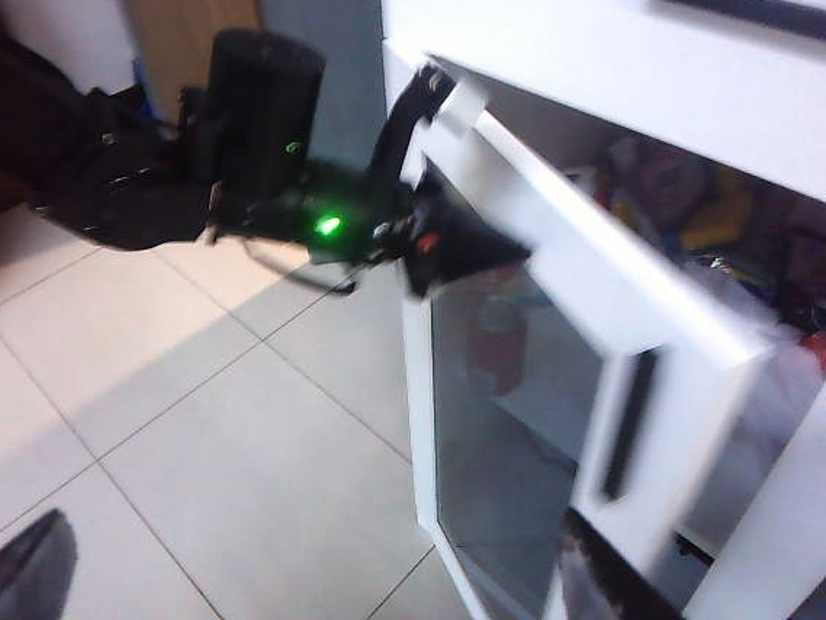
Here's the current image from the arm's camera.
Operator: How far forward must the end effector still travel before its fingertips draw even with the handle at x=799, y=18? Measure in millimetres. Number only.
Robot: 273
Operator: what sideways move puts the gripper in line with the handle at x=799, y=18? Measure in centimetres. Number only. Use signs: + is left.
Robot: -20.8
